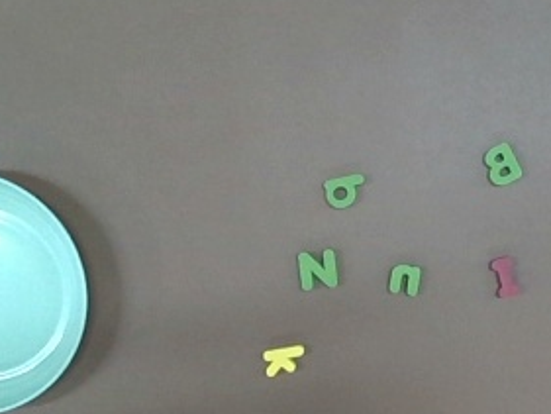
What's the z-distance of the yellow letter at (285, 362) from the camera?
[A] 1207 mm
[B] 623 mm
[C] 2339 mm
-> B
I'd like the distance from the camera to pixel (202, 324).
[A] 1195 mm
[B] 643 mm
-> B
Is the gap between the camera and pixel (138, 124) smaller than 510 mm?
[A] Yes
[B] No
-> B
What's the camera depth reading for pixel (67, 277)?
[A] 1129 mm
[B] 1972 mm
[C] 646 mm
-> C
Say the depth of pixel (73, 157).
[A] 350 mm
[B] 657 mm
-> B
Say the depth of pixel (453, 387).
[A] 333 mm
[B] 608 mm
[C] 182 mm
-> B
